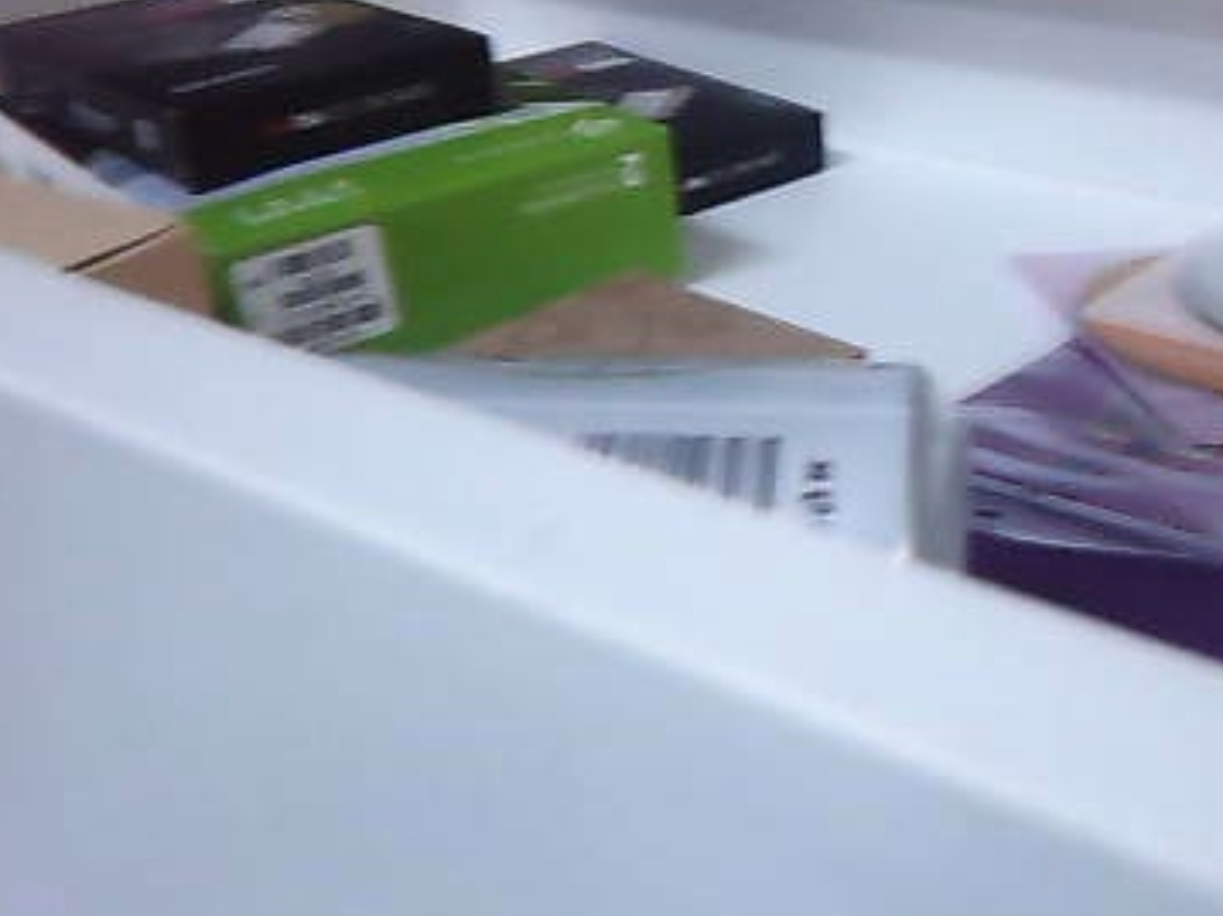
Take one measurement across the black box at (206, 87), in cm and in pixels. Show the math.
True span ≈ 14.6 cm
Edge pixels: (26, 123), (479, 34)
Apparent span = √((479 − 26)² + (123 − 34)²) = 462 px
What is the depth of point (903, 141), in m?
0.583
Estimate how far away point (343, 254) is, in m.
0.408
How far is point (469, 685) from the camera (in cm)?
11.2
